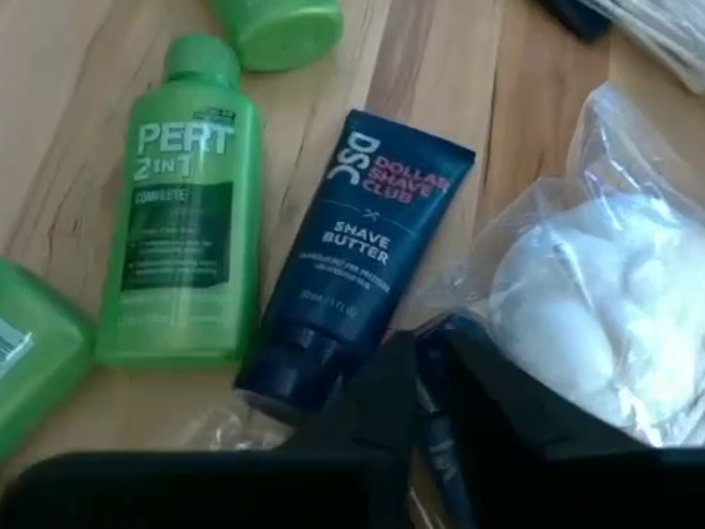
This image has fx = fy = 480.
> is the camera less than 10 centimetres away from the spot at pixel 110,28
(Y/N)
N.
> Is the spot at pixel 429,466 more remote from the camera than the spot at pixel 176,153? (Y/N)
N.
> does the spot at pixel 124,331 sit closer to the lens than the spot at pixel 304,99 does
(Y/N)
Y.
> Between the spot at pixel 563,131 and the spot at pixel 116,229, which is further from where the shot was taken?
The spot at pixel 563,131 is the more distant one.
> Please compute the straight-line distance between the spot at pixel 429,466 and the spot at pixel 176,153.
Best guess: 10.2 centimetres.
